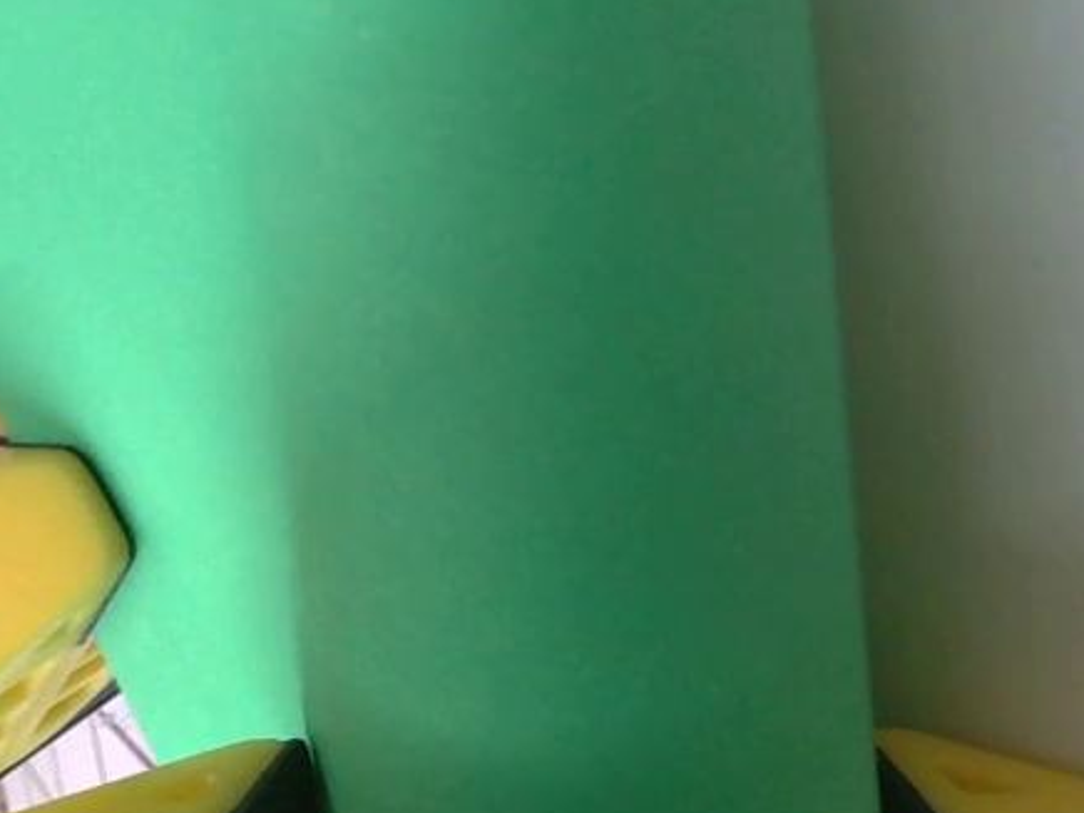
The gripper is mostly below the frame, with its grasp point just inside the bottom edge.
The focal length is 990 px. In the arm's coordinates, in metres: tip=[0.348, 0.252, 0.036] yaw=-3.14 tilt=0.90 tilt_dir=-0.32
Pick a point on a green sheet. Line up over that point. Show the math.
Green sheet: at (364, 162)
Going straight down, the gripper lands at: (575, 785)
Error right in the picture ~ 0.003 m
Error up in the picture ~ 0.057 m
Picture right, in the arm's axes = (cos(yaw), sin(yaw)) = (cos(-3.14), sin(-3.14)) = (-1.000, -0.002)
Picture up, in the arm's axes = (-sin(yaw), cos(yaw)) = (0.002, -1.000)
Move = error right * picture right + error up * picture up = 0.003 * (-1.000, -0.002) + 0.057 * (0.002, -1.000) = (-0.003, -0.057) m
New position = tip + move = (0.348, 0.252) + (-0.003, -0.057) = (0.345, 0.195) m
Distance to move = sqrt((-0.003)**2 + (-0.057)**2) = 0.057 m
Lined up already (within 0.02 m)? 0.057 >= 0.02, so no
